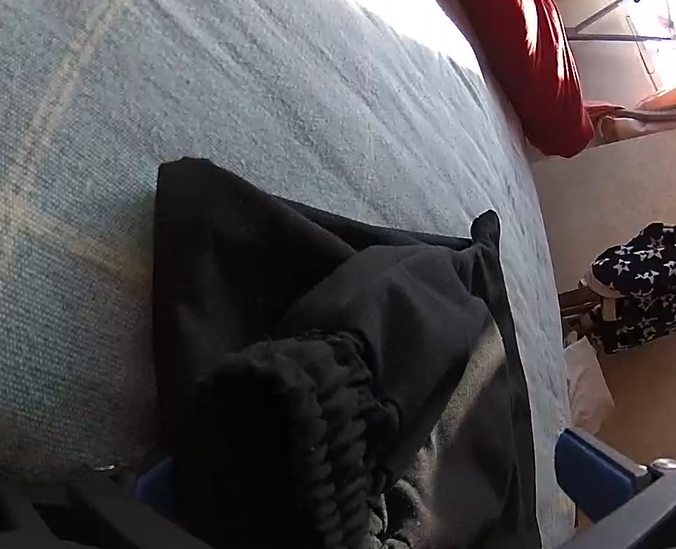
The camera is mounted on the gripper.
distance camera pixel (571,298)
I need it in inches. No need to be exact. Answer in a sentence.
Pixel (571,298) lies at roughly 58 in from the camera.
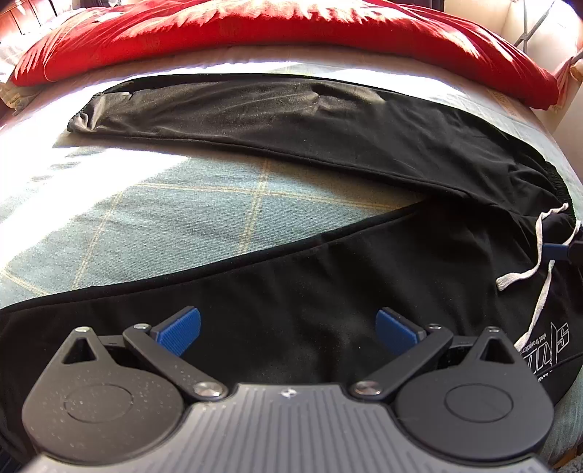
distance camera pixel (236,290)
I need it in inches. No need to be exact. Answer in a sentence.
Pixel (236,290) lies at roughly 8 in from the camera.
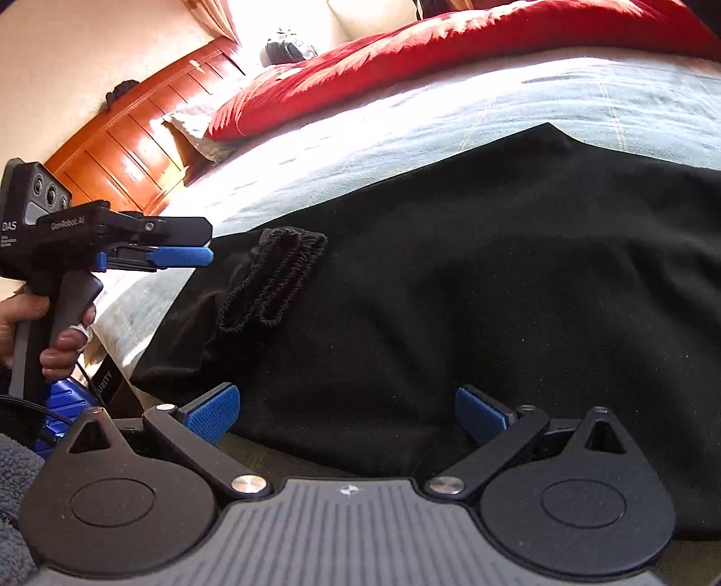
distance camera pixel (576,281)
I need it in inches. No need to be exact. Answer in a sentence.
Pixel (576,281) lies at roughly 6 in from the camera.
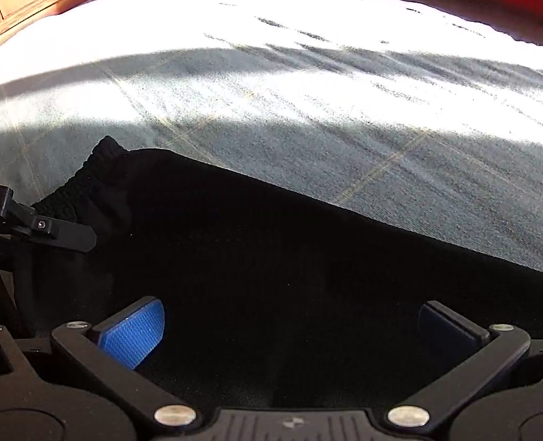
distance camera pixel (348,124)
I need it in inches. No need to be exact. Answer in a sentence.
Pixel (348,124) lies at roughly 13 in from the camera.
